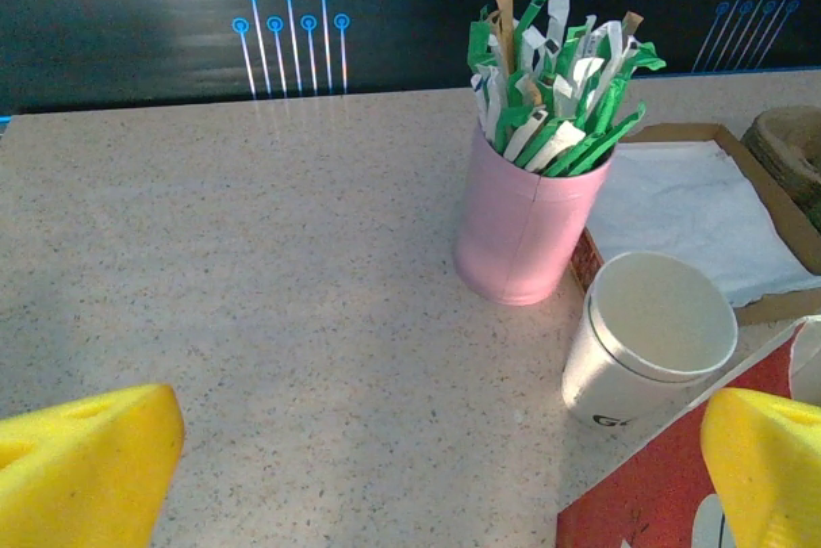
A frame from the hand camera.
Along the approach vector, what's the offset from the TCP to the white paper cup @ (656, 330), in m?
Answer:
Approximately 0.235 meters.
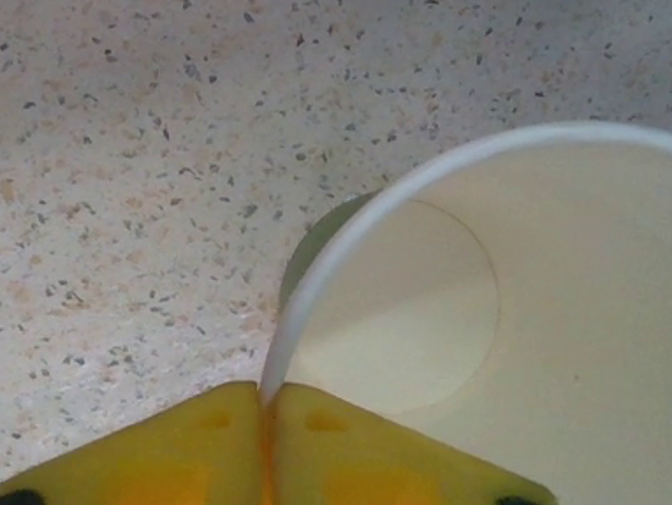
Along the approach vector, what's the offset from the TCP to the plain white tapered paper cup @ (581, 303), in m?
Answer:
Approximately 0.046 meters.
